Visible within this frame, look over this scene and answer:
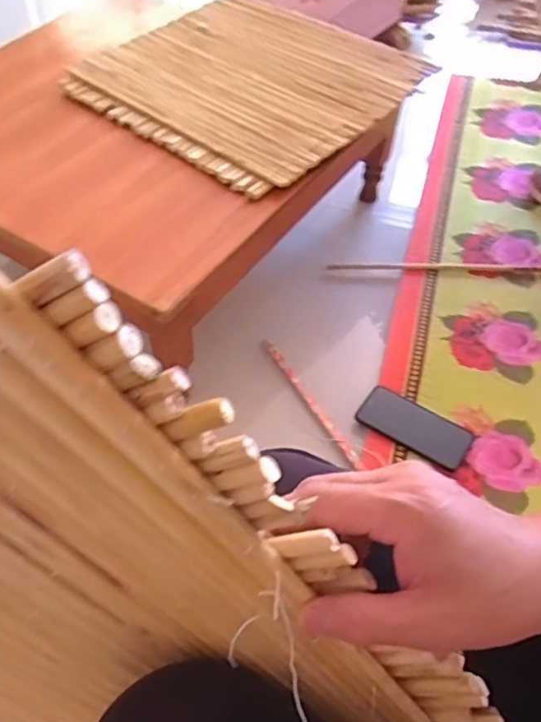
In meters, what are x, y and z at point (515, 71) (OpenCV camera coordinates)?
(0.624, -0.730, 1.713)

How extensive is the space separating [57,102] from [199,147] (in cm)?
27.0

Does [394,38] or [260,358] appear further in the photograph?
[394,38]

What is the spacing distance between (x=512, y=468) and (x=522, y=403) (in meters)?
0.116

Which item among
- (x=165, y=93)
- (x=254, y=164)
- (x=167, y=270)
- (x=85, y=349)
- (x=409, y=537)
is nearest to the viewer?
(x=85, y=349)

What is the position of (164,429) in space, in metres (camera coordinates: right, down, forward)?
(-0.037, 0.024, 0.205)

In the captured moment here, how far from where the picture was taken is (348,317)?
3.704 feet

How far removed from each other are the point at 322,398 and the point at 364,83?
1.714 ft

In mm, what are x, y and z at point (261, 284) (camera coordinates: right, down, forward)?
(-19, -131, 1095)

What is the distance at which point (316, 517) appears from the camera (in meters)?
0.249

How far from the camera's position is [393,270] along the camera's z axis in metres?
1.113

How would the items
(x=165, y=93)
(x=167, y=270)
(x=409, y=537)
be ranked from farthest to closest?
(x=165, y=93) → (x=167, y=270) → (x=409, y=537)

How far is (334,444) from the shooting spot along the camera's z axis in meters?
0.882

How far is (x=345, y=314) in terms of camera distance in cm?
112.7

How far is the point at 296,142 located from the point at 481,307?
41.7 cm

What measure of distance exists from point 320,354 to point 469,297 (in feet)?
0.896

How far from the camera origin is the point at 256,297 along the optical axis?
1.103m

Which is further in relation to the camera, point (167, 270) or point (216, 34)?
point (216, 34)

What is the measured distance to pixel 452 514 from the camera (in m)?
0.242

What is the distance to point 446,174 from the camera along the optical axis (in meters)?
1.312

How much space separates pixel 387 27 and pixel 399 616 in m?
1.628

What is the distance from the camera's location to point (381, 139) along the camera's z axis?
1152mm

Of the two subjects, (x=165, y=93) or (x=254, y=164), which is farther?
(x=165, y=93)
